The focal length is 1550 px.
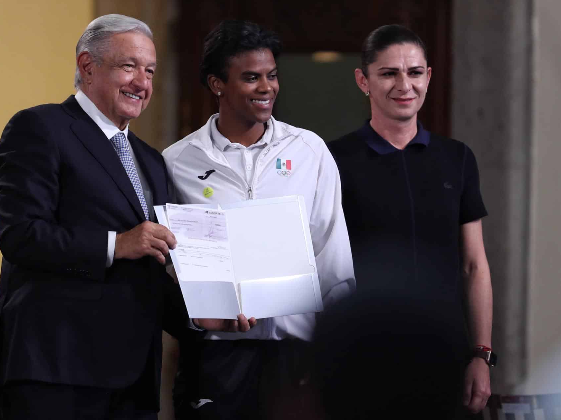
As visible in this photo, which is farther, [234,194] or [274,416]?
[234,194]

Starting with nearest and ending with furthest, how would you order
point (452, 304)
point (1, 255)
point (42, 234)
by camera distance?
point (42, 234)
point (452, 304)
point (1, 255)

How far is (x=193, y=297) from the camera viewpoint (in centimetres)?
415

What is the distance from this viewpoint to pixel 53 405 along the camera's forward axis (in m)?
3.81

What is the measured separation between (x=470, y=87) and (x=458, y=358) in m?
8.40

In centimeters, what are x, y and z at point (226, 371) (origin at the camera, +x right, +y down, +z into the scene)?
(-16, 47, 451)

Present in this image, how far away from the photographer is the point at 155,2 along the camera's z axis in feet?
33.3

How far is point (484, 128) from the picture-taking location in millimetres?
10033

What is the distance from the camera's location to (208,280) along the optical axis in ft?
13.8

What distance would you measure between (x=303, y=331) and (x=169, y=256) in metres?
0.58

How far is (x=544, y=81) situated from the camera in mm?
9620

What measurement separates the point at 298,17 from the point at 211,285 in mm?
6756

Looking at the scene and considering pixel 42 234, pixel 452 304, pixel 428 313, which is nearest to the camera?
pixel 428 313

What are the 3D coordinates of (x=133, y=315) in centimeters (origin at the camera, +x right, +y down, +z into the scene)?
(-38, 27, 403)

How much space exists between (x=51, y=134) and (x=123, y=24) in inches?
18.9

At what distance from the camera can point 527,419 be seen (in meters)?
5.21

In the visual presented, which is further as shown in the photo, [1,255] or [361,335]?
[1,255]

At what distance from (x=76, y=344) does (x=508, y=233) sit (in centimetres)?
614

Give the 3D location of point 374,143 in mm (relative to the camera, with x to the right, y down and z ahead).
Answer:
(315, -226, 5227)

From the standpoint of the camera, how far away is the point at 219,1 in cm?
1069

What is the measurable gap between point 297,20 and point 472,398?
246 inches

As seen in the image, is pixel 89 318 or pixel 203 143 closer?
pixel 89 318

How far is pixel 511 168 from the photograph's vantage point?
9.73 metres
